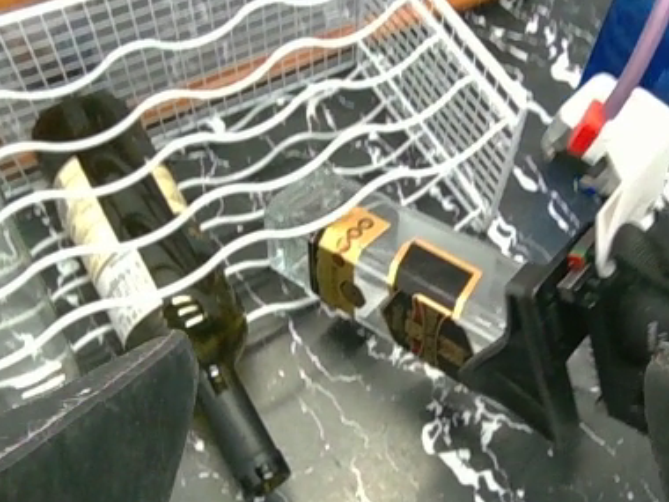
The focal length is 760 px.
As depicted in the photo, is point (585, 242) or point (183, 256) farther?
point (183, 256)

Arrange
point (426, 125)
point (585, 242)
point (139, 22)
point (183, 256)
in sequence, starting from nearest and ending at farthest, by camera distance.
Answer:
point (585, 242)
point (183, 256)
point (139, 22)
point (426, 125)

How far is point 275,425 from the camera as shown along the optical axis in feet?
1.64

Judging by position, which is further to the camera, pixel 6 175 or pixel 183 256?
pixel 6 175

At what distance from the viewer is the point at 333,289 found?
0.47 metres

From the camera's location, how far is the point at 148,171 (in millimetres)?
482

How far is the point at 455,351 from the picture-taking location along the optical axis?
42.3 cm

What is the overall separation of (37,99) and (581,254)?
0.37m

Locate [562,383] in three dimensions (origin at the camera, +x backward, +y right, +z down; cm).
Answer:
(-35.0, 10.8, 6.2)

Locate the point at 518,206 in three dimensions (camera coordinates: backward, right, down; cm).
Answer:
(-58.9, 14.6, -3.5)

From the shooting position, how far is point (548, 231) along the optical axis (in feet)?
1.89

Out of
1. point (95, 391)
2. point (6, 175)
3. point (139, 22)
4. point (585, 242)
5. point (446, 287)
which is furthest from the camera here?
point (6, 175)

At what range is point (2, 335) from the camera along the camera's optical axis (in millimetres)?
493

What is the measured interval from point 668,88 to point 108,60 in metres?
0.37

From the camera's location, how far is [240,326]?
19.06 inches

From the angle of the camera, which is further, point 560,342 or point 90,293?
point 90,293

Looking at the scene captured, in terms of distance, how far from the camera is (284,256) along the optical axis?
1.603 ft

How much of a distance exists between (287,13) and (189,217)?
18.2cm

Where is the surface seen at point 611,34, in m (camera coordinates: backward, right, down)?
(-0.500, 0.189, -0.147)

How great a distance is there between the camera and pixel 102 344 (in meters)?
0.52

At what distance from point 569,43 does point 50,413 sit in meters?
0.67

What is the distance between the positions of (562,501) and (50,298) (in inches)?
14.40

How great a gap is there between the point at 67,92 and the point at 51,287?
0.441ft
